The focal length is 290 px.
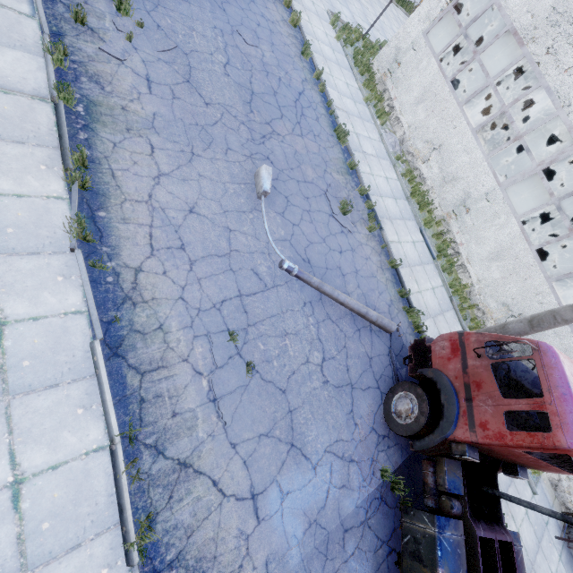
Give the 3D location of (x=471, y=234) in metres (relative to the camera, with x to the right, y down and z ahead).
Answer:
(7.99, -2.26, 12.38)

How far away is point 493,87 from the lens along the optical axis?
11258 mm

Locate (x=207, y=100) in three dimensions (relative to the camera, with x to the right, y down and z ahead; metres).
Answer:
(-2.09, -4.90, 7.56)

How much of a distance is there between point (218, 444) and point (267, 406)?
1141 millimetres

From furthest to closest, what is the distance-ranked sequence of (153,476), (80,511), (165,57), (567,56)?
(567,56), (165,57), (153,476), (80,511)

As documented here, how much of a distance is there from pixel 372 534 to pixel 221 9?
15.2 metres

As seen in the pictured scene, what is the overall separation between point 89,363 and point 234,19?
37.6 ft

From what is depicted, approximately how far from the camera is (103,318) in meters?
4.56

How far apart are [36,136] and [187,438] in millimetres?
5704

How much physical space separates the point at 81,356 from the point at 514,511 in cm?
1308

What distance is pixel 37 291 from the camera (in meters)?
4.20

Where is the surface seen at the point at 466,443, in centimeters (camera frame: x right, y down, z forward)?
(351, 307, 560)

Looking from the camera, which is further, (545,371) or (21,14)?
(21,14)

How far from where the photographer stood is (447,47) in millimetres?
12328

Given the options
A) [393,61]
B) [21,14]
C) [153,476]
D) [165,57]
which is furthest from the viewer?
[393,61]

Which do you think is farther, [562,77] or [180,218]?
[562,77]

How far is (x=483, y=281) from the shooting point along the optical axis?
12250 millimetres

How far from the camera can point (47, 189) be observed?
186 inches

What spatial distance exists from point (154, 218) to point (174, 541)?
5.32 meters

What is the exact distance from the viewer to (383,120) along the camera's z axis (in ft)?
44.5

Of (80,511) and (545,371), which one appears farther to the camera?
(545,371)

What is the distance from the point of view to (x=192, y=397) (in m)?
4.92

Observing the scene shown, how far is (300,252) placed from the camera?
25.1ft
